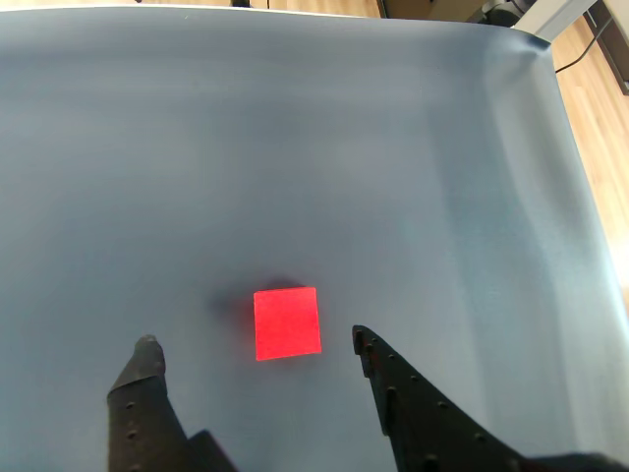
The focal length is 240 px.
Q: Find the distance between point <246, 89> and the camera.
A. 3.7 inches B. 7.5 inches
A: B.
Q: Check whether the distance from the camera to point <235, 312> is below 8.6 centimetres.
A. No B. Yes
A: A.
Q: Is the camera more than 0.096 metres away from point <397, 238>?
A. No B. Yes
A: B.
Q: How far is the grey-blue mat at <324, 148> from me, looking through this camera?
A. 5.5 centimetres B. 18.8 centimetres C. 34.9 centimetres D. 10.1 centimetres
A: B.
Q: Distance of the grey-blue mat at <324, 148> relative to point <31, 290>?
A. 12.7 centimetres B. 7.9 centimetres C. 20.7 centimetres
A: C.
